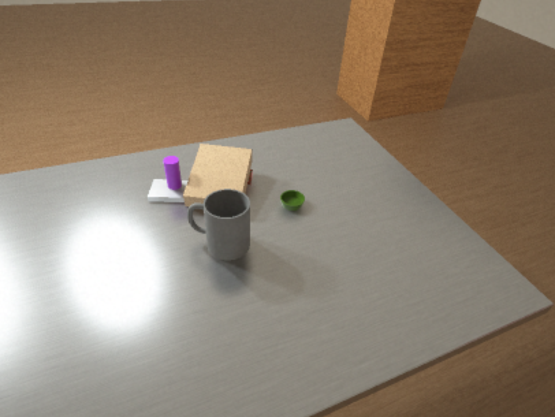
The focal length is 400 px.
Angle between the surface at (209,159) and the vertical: 78 degrees
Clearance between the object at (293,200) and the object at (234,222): 11.1 centimetres
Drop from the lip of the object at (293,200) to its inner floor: 1.4 centimetres
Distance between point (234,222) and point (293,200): 22.4 centimetres
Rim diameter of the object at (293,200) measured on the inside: 4.8 centimetres
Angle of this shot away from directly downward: 49 degrees
